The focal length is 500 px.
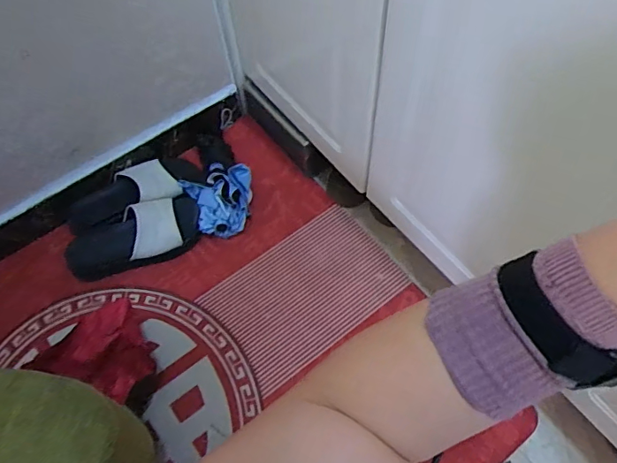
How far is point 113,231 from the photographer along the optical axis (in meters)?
0.882

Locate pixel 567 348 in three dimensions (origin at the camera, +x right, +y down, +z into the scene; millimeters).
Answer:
(132, 59, 254)

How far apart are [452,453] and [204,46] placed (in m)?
0.930

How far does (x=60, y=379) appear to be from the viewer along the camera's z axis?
22.07 inches

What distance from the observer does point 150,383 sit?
0.780m

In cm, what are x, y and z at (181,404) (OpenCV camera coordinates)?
(-19.6, 26.7, 77.4)

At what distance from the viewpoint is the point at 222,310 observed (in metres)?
0.859

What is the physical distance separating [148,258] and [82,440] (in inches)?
15.36

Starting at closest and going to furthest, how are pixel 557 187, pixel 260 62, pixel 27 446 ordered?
pixel 557 187, pixel 27 446, pixel 260 62

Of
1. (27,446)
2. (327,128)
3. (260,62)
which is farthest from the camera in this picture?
(260,62)

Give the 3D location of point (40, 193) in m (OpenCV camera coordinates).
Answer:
(-0.469, -0.067, 0.874)

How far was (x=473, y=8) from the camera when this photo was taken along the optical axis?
0.433m

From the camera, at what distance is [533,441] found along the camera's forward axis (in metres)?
0.743

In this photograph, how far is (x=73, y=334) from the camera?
0.790 metres

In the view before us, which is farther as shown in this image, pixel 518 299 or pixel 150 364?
pixel 150 364

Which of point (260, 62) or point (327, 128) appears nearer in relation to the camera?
point (327, 128)

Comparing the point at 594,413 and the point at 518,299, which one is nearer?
the point at 518,299

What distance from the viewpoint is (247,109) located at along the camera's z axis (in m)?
1.023

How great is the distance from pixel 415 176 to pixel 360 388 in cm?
40.4

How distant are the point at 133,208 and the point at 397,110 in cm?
50.1

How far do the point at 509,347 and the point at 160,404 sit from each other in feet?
2.107

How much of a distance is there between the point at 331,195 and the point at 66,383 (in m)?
0.587

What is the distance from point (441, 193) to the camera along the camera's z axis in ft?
2.059
